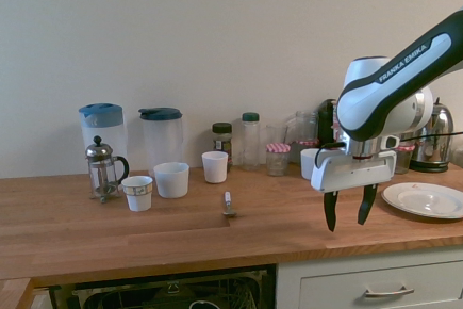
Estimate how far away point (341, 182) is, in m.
0.864
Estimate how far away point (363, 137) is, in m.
0.709
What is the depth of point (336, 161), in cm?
83.9
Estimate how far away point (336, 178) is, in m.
0.856
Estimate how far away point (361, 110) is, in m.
0.685
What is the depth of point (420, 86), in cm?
62.1
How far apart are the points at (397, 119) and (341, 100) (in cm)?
9.8
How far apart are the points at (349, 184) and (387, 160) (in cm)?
10.4
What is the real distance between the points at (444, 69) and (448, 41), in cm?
3.7
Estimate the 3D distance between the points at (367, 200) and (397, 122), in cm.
25.1
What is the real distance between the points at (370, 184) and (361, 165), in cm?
6.3
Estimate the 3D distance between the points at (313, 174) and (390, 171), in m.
0.184
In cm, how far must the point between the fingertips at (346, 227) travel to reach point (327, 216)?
6.2
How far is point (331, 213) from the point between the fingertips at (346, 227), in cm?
7.2
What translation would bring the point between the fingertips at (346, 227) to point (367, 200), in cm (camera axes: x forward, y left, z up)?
-1.6, -4.2, 5.8
